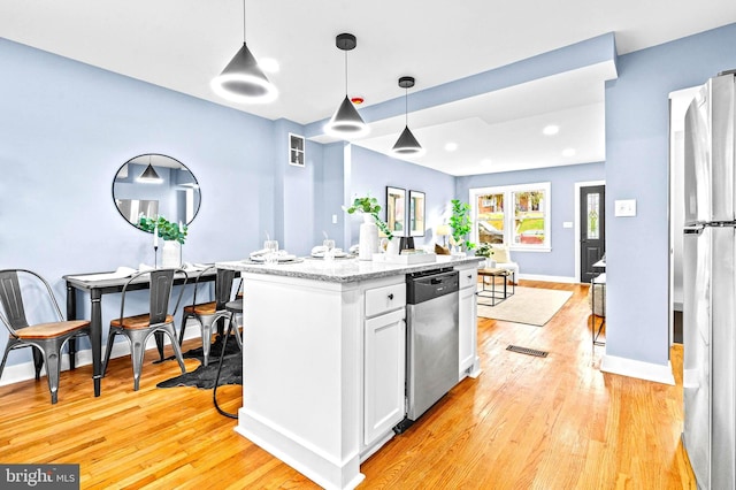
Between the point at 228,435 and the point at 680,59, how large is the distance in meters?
4.03

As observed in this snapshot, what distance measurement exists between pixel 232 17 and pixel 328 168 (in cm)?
277

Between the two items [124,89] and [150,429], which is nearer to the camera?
[150,429]

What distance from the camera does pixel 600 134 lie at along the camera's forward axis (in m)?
5.41

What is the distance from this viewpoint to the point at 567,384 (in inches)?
106

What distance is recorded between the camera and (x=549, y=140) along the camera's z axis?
19.1 feet

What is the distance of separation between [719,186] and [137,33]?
11.8 feet

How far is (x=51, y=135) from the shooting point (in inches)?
115

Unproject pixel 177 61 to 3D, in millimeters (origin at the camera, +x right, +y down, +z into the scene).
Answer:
(-1635, -1576, 3109)

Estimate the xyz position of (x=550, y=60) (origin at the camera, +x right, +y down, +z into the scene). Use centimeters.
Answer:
(148, -150, 293)

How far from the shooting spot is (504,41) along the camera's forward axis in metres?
2.81

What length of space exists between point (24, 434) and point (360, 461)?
6.31 feet

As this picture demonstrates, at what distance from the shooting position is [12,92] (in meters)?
2.76

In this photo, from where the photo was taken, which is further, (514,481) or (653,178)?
(653,178)

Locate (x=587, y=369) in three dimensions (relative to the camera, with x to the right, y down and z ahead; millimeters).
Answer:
(1796, 1023, 2967)

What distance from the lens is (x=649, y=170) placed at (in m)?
2.80

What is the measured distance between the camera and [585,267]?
7672 millimetres

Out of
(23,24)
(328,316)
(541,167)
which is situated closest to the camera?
(328,316)

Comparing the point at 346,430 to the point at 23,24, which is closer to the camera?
the point at 346,430

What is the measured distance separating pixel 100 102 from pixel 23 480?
290 cm

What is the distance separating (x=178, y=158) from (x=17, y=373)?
7.38 feet

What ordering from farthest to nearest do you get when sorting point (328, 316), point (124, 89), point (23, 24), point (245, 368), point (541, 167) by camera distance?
point (541, 167) > point (124, 89) > point (23, 24) > point (245, 368) > point (328, 316)

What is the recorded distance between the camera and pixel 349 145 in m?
5.12
